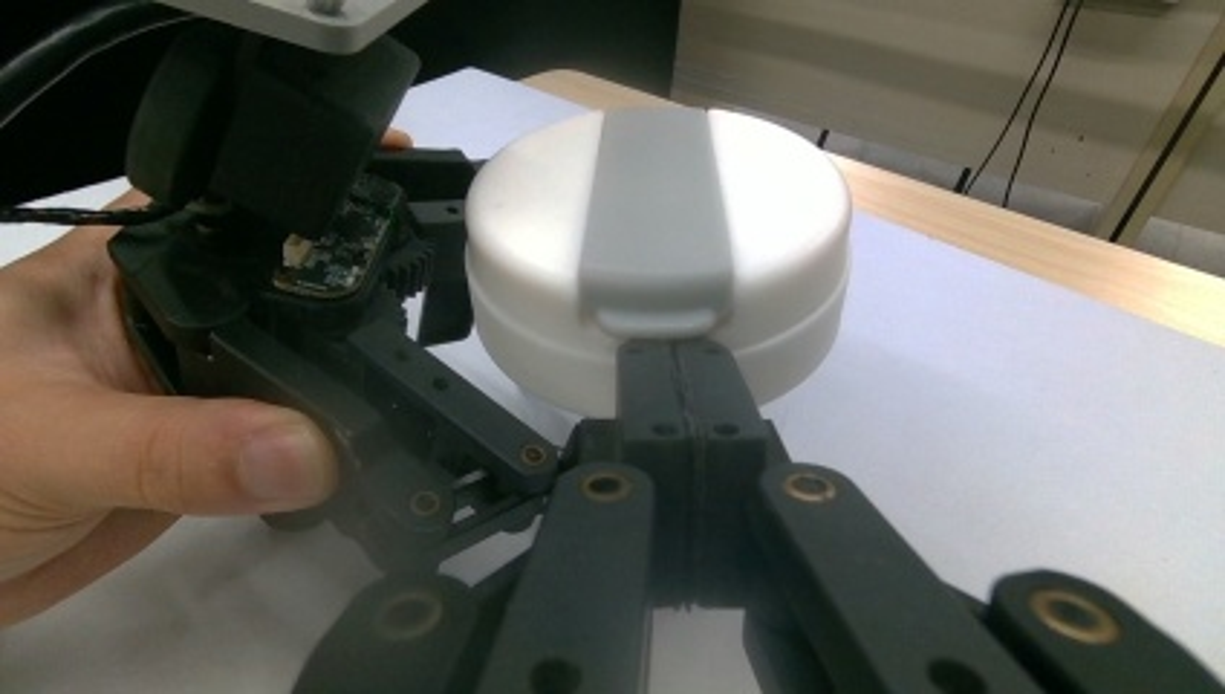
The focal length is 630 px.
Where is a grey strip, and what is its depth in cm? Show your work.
Location: (657, 203)
Endpoints: (587, 222), (726, 222)
Size in the image = 726 - 587 = 139 px
Physical size ≈ 2.2 cm
Depth = focal length × physical size / size in the image = 630 × 2.2 / 139 = 10.0 cm
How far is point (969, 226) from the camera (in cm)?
37.1
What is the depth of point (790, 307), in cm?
9.7
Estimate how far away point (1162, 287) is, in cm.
32.5
